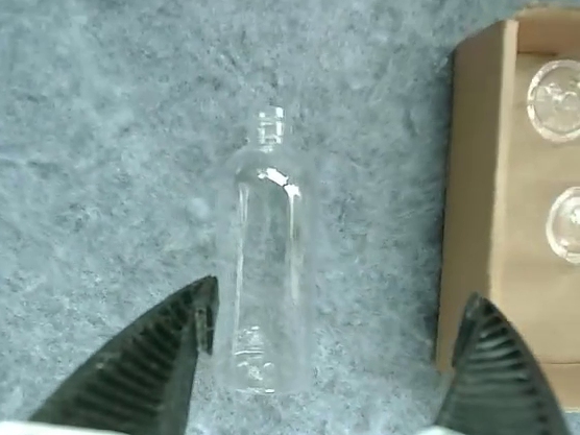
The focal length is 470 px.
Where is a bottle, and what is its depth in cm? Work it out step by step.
Location: (265, 194)
Edges: (261, 393), (267, 108)
Size in the image = √((267 - 261)² + (393 - 108)²) = 285 px
Physical size ≈ 13.2 cm
Distance from the camera = focal length × physical size / size in the image = 470 × 13.2 / 285 = 21.8 cm
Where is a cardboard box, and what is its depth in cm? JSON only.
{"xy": [513, 248], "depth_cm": 22.4}
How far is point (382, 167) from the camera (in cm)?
21.6
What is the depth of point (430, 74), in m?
0.21
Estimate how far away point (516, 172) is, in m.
0.22
